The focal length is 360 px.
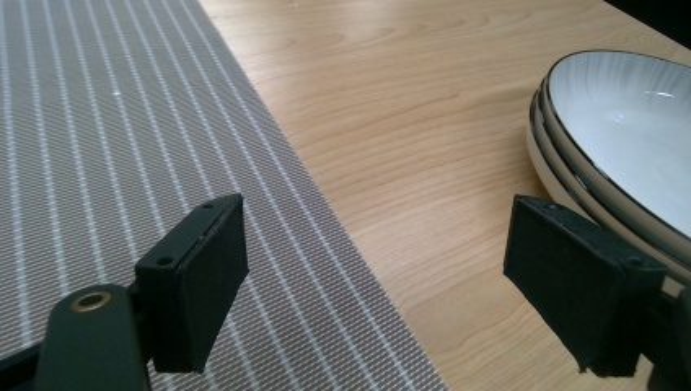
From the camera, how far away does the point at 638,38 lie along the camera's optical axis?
1.267 ft

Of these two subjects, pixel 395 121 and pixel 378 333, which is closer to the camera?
pixel 378 333

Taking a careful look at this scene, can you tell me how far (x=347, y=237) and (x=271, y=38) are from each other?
17.8cm

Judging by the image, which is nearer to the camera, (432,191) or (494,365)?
(494,365)

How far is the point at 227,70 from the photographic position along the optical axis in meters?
0.235

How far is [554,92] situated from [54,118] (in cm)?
28.2

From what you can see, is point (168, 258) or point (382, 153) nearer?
point (168, 258)

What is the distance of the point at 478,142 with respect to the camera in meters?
0.232

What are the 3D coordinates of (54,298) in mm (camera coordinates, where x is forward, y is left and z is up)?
(134, 112, -40)

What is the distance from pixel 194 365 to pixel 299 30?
0.885 ft

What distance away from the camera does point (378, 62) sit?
0.889 feet

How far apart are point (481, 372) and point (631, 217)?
0.293 ft

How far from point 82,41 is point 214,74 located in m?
0.088

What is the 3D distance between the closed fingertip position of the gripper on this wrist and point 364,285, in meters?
0.055

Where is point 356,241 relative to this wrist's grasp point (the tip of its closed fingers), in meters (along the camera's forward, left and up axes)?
(0.058, 0.005, -0.015)

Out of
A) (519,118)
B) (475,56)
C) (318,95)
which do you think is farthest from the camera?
(475,56)

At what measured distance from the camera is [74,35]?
0.230 metres

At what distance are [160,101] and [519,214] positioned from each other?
201 mm

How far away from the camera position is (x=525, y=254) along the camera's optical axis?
9.1cm

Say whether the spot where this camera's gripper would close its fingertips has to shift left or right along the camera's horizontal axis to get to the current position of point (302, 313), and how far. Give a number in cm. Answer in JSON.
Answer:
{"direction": "left", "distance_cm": 2.8}

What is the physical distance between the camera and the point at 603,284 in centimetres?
6.7

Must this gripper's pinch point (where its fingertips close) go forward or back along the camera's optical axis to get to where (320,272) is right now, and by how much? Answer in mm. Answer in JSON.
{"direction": "forward", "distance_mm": 45}

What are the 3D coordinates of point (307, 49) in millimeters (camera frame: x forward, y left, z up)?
(266, 29, 110)

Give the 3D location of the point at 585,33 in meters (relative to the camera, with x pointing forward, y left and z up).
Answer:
(0.372, -0.254, 0.172)

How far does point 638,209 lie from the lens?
14.3 centimetres

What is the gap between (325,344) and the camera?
0.462 ft

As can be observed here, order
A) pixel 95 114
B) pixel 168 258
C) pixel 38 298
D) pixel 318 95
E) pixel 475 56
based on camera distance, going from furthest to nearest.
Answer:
pixel 475 56, pixel 318 95, pixel 95 114, pixel 38 298, pixel 168 258
